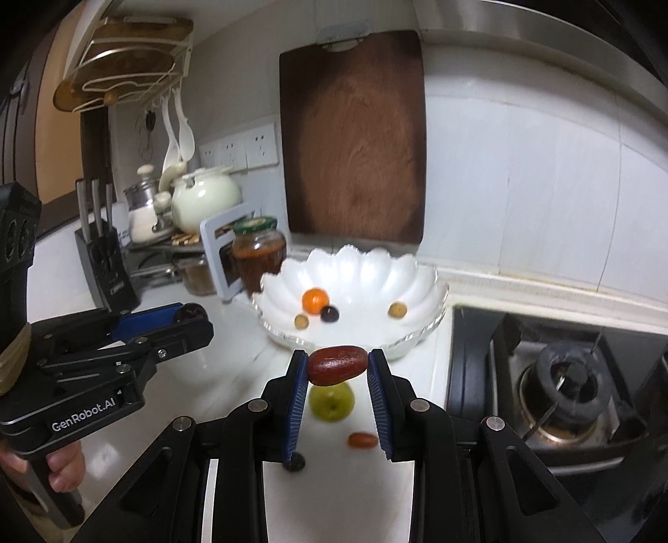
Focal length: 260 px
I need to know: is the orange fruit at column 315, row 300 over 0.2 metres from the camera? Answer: Yes
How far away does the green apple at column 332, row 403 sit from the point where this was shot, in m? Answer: About 0.23 metres from the camera.
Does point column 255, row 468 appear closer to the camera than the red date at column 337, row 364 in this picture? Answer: Yes
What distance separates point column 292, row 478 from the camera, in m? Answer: Looks like 0.19 metres.
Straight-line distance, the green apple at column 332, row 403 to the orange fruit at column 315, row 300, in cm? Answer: Somewhere around 19 centimetres.
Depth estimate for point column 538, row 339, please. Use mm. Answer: Its depth is about 243 millimetres.
